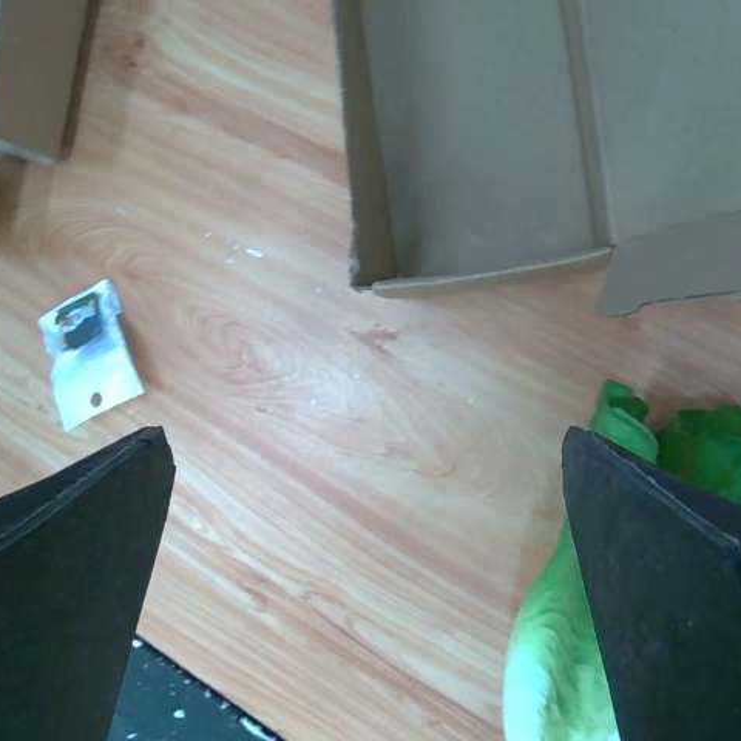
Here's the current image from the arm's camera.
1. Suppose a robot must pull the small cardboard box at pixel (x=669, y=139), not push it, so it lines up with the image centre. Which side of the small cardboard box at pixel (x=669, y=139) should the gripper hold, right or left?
left
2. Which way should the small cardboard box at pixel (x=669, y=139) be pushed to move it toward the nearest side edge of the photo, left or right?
right
